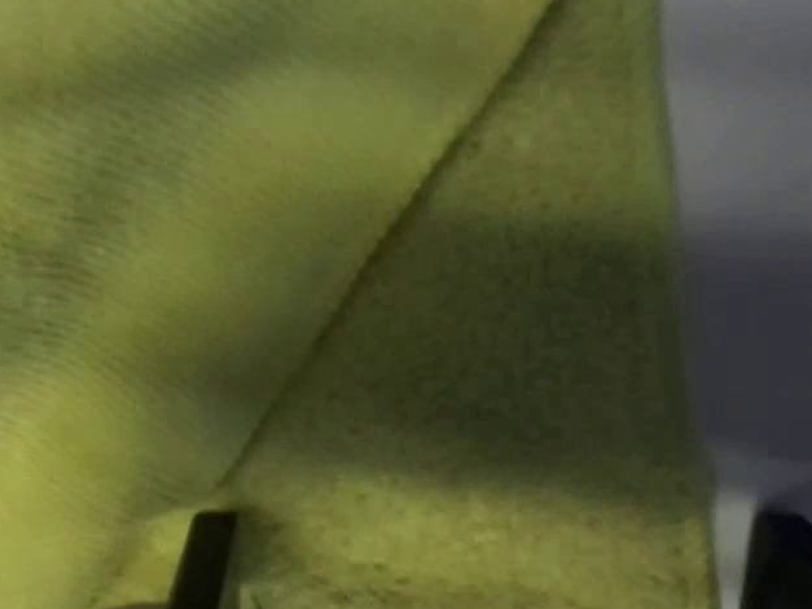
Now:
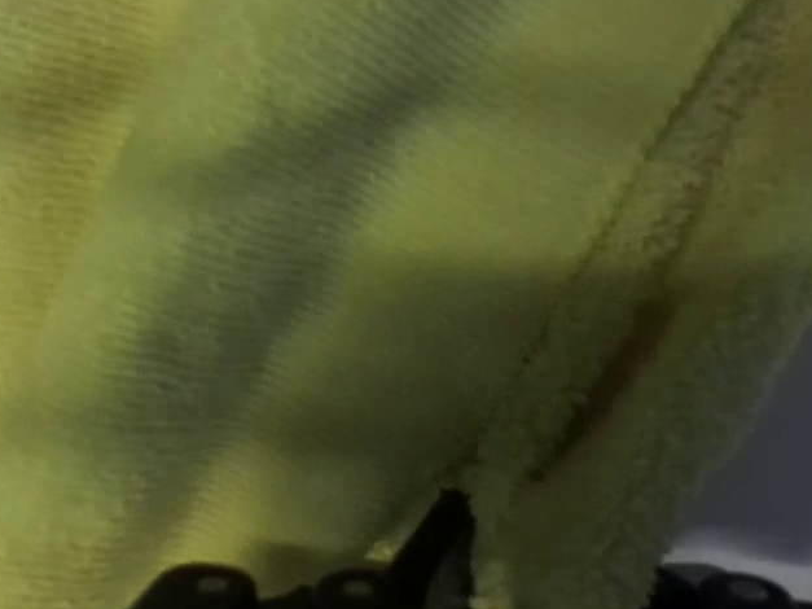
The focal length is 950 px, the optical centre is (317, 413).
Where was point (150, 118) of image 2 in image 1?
out of view
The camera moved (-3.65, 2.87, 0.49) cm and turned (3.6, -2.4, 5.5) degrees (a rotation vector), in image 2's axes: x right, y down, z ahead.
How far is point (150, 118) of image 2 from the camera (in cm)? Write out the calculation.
In image 1: out of view, so can't triangulate
Depth by eye ≈ 13.5 cm
